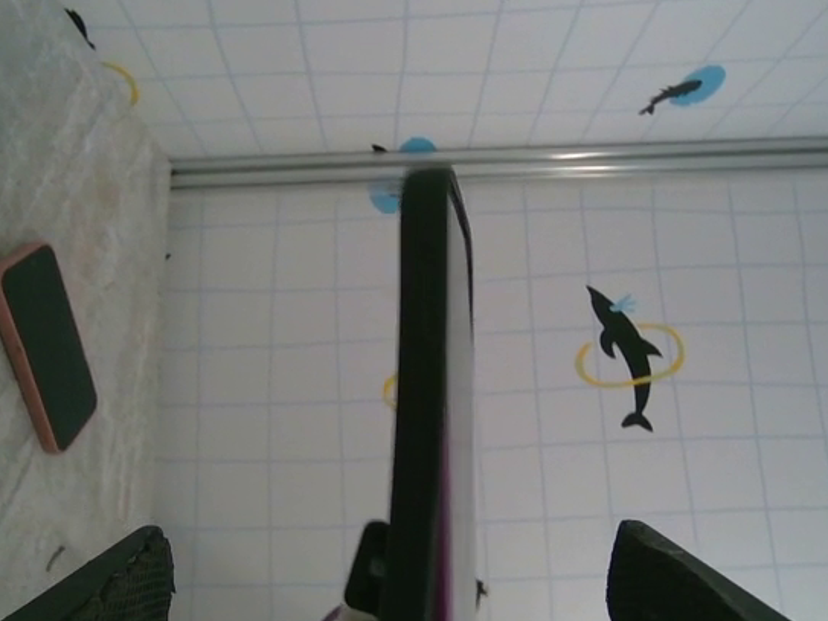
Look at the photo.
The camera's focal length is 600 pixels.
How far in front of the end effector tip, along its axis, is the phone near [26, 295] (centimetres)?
30.4

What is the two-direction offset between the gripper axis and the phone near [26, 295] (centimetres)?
left 24.5; down 7.9

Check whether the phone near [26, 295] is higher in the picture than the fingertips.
yes

